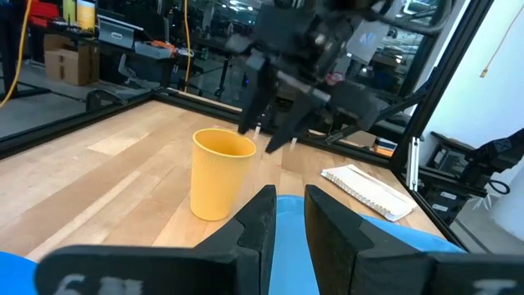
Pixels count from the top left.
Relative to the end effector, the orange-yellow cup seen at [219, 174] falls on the left.
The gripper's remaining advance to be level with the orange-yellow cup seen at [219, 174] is 206 mm.
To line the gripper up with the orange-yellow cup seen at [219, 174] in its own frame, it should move 67 mm left and 86 mm down.
